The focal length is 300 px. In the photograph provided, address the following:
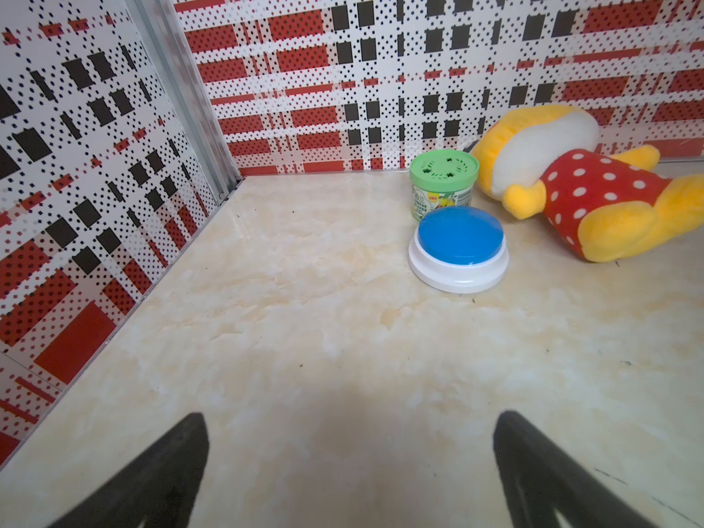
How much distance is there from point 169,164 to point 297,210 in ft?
0.610

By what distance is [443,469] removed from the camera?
0.171 meters

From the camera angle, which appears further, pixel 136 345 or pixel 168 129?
pixel 168 129

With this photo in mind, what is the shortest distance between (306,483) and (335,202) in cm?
29.7

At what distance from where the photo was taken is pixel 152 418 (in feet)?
0.711

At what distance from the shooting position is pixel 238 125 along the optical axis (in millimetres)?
459

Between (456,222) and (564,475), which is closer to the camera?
(564,475)

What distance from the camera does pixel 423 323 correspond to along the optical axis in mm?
240

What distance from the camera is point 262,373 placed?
229 millimetres

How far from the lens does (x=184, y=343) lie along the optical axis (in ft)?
0.857

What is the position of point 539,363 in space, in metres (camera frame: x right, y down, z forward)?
(0.129, 0.064, 0.207)

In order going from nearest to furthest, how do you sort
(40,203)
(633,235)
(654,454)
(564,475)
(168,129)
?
(564,475)
(654,454)
(633,235)
(40,203)
(168,129)

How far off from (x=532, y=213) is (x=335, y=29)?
12.19 inches

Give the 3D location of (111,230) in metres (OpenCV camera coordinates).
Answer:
(-0.268, -0.035, 0.327)

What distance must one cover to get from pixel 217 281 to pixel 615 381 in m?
0.338

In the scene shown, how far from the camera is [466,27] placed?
34.9 centimetres

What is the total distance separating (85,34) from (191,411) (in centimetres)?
35.9

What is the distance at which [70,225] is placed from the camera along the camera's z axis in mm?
288

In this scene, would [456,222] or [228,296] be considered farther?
[228,296]

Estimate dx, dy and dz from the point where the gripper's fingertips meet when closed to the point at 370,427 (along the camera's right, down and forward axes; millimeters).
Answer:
(12, 49, 96)

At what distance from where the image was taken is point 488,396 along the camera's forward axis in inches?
7.69

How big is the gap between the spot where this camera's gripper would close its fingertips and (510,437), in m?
0.047

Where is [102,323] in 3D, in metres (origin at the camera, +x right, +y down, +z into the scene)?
(-0.270, 0.060, 0.319)

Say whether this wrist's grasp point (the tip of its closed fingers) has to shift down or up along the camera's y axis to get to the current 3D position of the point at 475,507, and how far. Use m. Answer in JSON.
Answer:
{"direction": "down", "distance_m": 0.070}

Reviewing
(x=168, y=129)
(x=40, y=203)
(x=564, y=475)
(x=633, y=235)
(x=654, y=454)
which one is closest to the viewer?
(x=564, y=475)

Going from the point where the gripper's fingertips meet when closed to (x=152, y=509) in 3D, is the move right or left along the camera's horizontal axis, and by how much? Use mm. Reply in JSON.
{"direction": "left", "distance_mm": 49}

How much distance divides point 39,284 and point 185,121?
0.262m
